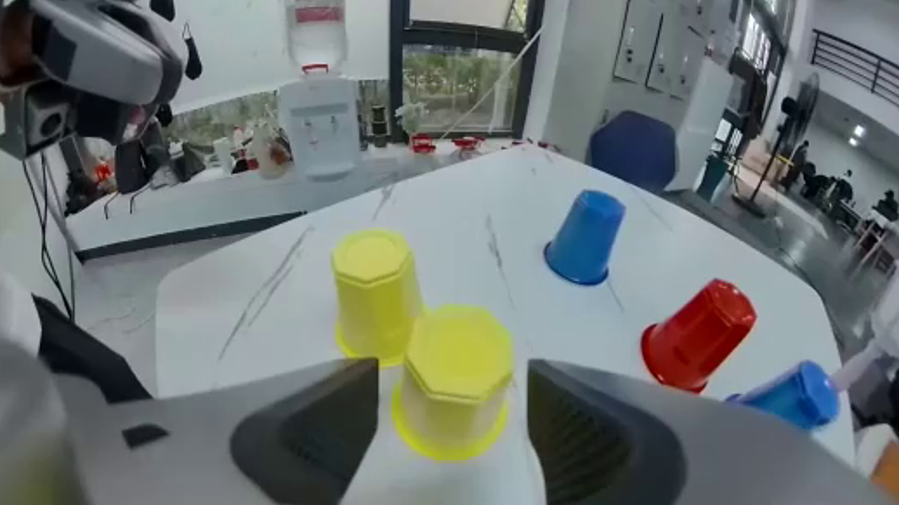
The blue cup at (577,254) — how wide is it in reality? Measure in centimeters. Round it. Don't use digits.
Answer: five centimetres
what depth is the red cup at (677,360) at
Measure in centimeters. Round it. Don't use digits.
Answer: fifteen centimetres
Which is nearest the camera out of the blue cup at (577,254) and the yellow cup at (374,262)?
Answer: the yellow cup
How far off is the red cup at (677,360) from the yellow cup at (374,262)? Measure in centimeters. Round it. Don't use digits.
Answer: twenty-three centimetres
